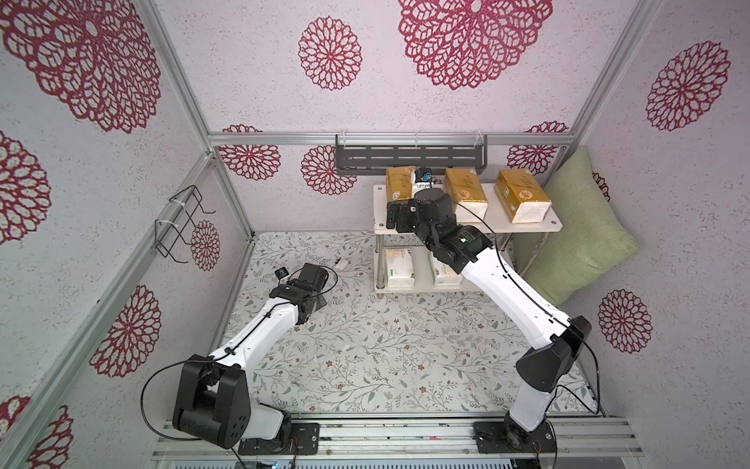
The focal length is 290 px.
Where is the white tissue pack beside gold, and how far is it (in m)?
(399, 265), 0.974 m
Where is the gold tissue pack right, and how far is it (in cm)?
(524, 200), 72.1 cm
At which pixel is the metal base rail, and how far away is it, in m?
(431, 441), 0.765 m
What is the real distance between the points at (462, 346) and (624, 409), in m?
0.441
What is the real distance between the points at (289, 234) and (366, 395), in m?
0.725
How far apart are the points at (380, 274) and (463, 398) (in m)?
0.429
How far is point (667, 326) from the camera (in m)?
0.677
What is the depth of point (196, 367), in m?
0.429
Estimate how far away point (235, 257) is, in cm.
118.3
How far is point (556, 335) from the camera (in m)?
0.451
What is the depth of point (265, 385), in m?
0.844
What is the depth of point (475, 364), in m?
0.889
